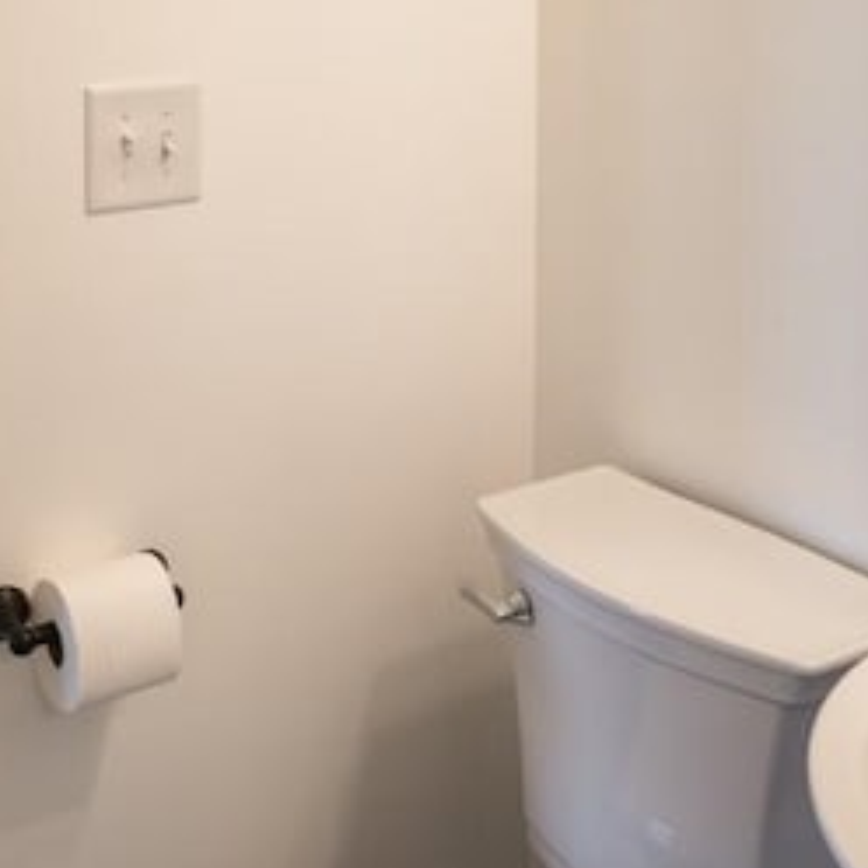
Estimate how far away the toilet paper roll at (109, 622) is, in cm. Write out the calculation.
Endpoints: (39, 671), (183, 628)
Real size ≈ 13.5 cm
Size in the image = √((183 − 39)² + (671 − 628)²) = 150 px
Focal length ≈ 1770 px
Depth = focal length × real size / size in the image = 1770 × 13.5 / 150 = 159.3 cm
